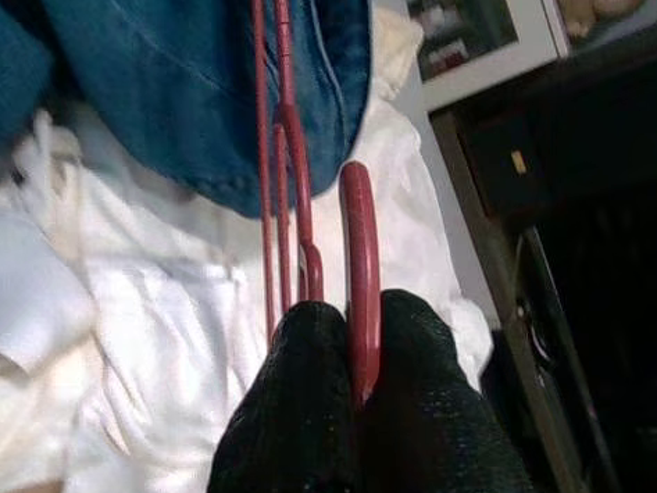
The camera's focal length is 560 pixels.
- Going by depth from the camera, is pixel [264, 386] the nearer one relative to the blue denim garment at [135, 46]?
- yes
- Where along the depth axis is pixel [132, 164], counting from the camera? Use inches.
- 11.8 in
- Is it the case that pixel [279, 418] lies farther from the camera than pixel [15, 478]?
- no
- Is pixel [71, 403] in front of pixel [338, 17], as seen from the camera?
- yes
